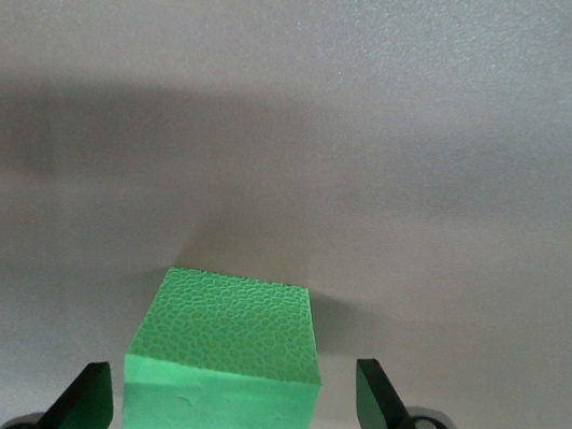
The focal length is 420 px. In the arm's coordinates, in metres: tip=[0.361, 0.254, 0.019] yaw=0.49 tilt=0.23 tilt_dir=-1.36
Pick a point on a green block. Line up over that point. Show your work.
Green block: at (224, 382)
Going straight down, the gripper lands at: (234, 368)
Offset right in the picture: about 0.001 m
Offset up in the picture: about 0.023 m (measured in the arm's xy plane; from this camera angle, the point appears below the landing spot)
Picture right, in the arm's axes = (cos(yaw), sin(yaw)) = (cos(0.49), sin(0.49)) = (0.882, 0.471)
Picture up, in the arm's axes = (-sin(yaw), cos(yaw)) = (-0.471, 0.882)
Move = offset right * picture right + offset up * picture up = 0.001 * (0.882, 0.471) + 0.023 * (-0.471, 0.882) = (-0.010, 0.021) m
Target = tip + move = (0.361, 0.254) + (-0.010, 0.021) = (0.351, 0.275) m
Distance to move = sqrt((-0.010)^2 + 0.021^2) = 0.023 m
Lined up before the move (within 0.02 m)? 0.023 >= 0.02, so no
